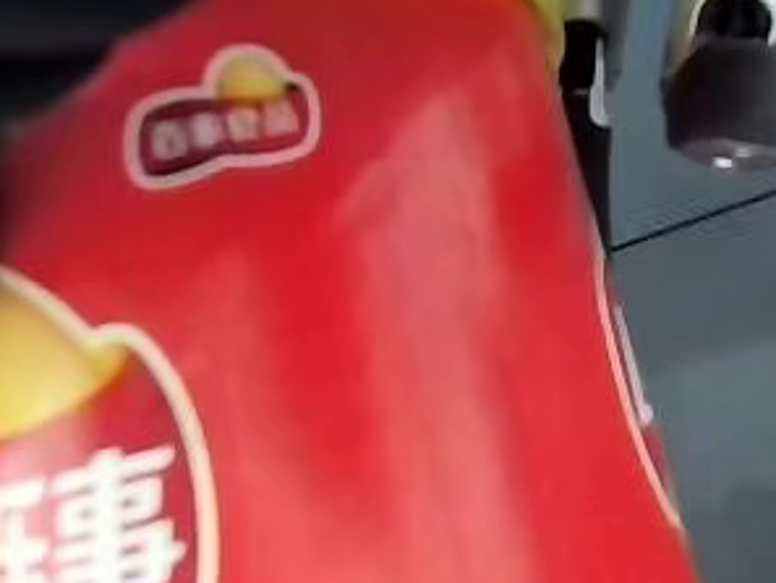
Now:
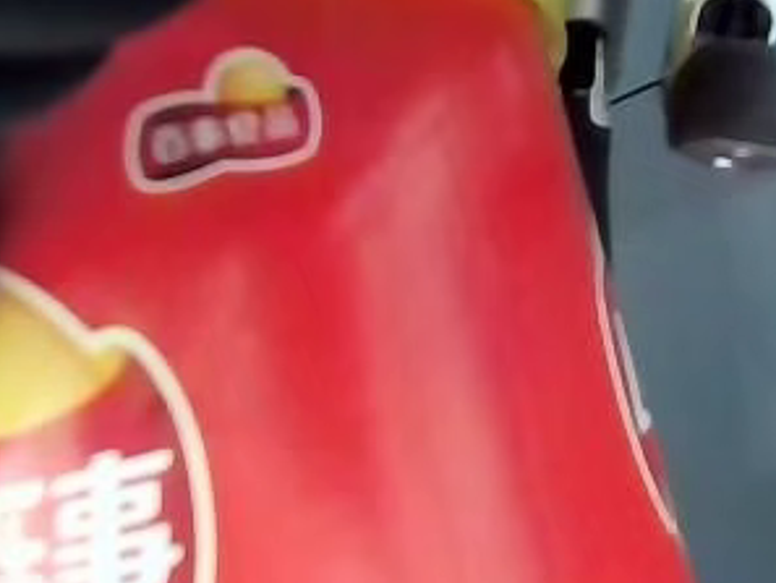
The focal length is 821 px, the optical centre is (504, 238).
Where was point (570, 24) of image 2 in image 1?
on the gripper
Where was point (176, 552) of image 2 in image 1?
moved
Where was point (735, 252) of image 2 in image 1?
[714, 434]
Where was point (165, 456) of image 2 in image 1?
moved
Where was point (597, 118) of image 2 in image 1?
on the gripper
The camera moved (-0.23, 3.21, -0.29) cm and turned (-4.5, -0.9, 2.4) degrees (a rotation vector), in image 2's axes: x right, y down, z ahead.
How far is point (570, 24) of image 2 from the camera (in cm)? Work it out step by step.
Same point in image 1: it moves with the camera, so can't triangulate
Depth by eye ≈ 14.3 cm
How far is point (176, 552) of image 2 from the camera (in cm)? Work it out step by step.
Same point in image 1: it moved, so can't triangulate
Depth by eye ≈ 6.7 cm
